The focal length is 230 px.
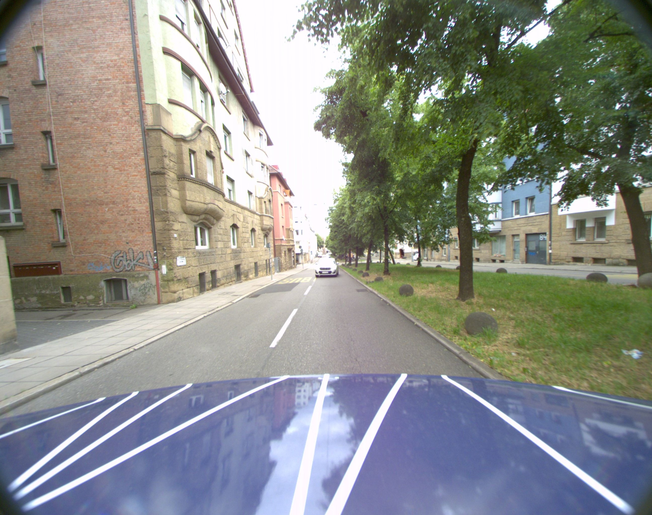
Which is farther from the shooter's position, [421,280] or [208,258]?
[208,258]

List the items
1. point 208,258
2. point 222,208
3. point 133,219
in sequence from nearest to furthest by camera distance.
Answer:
point 133,219 < point 208,258 < point 222,208

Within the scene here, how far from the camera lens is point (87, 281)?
9.38m

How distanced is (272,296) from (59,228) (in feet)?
30.3

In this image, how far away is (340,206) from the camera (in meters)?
28.8

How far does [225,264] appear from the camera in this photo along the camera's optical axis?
46.2 ft

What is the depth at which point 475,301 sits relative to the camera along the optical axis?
630 cm

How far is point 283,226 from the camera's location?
3335 centimetres

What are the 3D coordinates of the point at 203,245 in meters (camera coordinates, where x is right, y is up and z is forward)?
(-6.93, 0.83, 12.76)

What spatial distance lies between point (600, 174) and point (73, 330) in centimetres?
1651

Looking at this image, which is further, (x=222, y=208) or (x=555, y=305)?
(x=222, y=208)

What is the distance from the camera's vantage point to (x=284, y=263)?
3269 centimetres

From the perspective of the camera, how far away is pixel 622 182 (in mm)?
5791

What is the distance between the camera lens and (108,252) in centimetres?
935

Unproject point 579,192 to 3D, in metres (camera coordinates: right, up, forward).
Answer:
(7.59, 2.03, 6.89)

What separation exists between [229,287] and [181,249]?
16.4ft

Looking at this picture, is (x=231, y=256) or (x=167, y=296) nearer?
(x=167, y=296)

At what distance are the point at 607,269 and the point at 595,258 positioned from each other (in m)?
2.37

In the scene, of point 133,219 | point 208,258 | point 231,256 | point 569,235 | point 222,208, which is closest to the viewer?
point 133,219

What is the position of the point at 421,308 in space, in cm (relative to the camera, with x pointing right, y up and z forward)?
(260, -134, 630)

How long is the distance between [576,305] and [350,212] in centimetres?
1378

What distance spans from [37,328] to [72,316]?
242 centimetres

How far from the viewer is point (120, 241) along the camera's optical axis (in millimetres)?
9333
